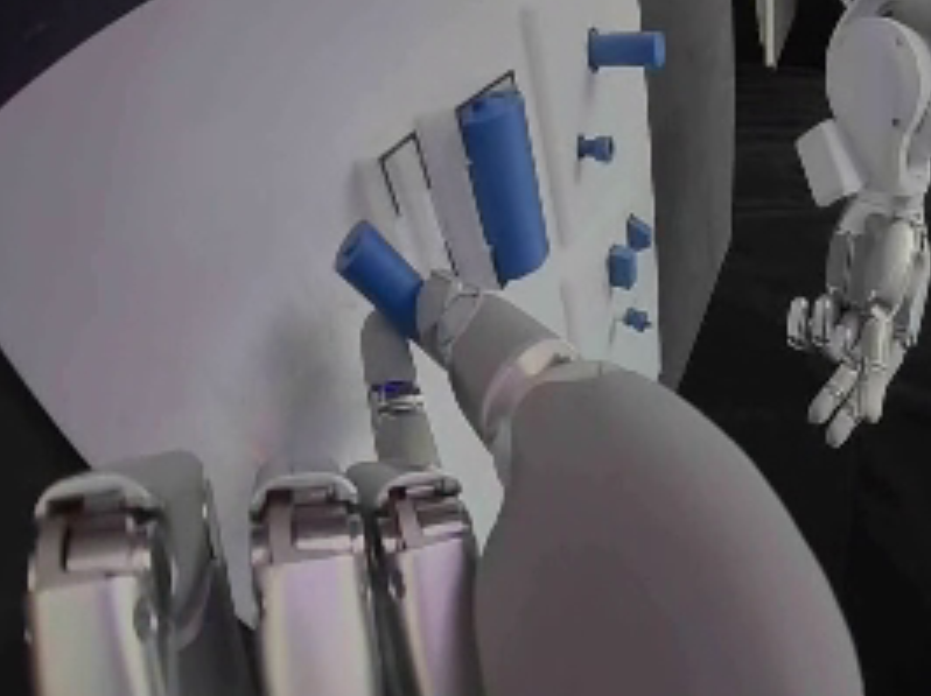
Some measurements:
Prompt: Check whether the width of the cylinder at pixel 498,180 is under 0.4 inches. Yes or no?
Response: no

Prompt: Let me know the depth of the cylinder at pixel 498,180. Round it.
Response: About 17 centimeters.

